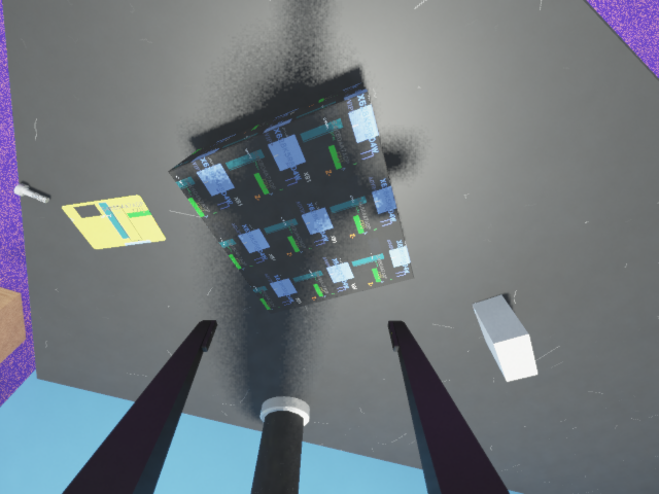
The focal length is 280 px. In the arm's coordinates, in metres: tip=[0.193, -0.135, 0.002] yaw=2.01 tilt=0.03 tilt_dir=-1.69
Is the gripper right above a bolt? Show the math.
Bolt: at (28, 191)
Going straight down, the gripper lands at: (313, 230)
Error right in the picture ≈ -0.273 m
Error up in the picture ≈ 0.006 m
Picture right, in the arm's axes = (cos(yaw), sin(yaw)) = (cos(2.01), sin(2.01)) = (-0.425, 0.905)
Picture up, in the arm's axes = (-sin(yaw), cos(yaw)) = (-0.905, -0.425)
Move = error right × picture right + error up × picture up = -0.273 × (-0.425, 0.905) + 0.006 × (-0.905, -0.425) = (0.111, -0.250) m
Goal = tip + move = (0.193, -0.135) + (0.111, -0.250) = (0.304, -0.385) m
Length of the move = √(0.111² + (-0.250)²) = 0.274 m
Lined up (within 0.02 m)? 0.274 ≥ 0.02, so no
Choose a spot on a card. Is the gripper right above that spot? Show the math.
Card: at (115, 221)
Going straight down, the gripper lands at: (313, 230)
Error right in the picture ≈ -0.210 m
Error up in the picture ≈ -0.030 m, after correcting for the viewing angle (in raw pixels, the point is above the landing spot)
Picture right, in the arm's axes = (cos(yaw), sin(yaw)) = (cos(2.01), sin(2.01)) = (-0.425, 0.905)
Picture up, in the arm's axes = (-sin(yaw), cos(yaw)) = (-0.905, -0.425)
Move = error right × picture right + error up × picture up = -0.210 × (-0.425, 0.905) + (-0.030) × (-0.905, -0.425) = (0.116, -0.177) m
Goal = tip + move = (0.193, -0.135) + (0.116, -0.177) = (0.309, -0.312) m
Length of the move = √(0.116² + (-0.177)²) = 0.212 m
Lined up (within 0.02 m)? 0.212 ≥ 0.02, so no
